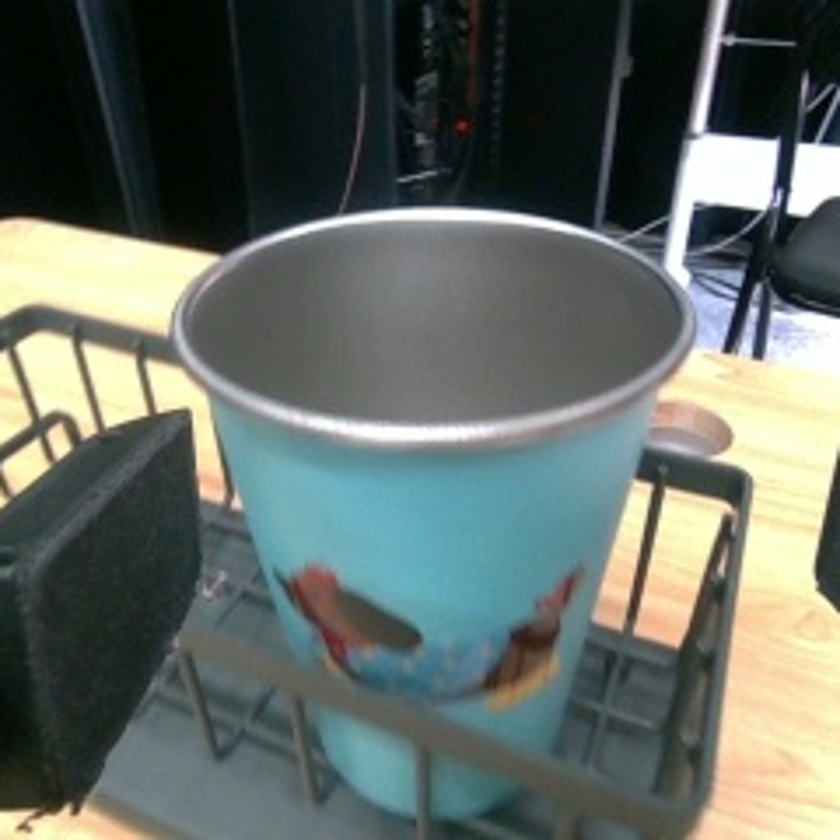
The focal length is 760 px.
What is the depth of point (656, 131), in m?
1.84
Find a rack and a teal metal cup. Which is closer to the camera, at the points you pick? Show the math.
Rack: at (229, 775), depth: about 20.4 cm
Teal metal cup: at (432, 351), depth: about 17.2 cm
Depths: 17.2 < 20.4
Closer to the camera: teal metal cup
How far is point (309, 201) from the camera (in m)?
1.47
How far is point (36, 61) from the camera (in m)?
1.33
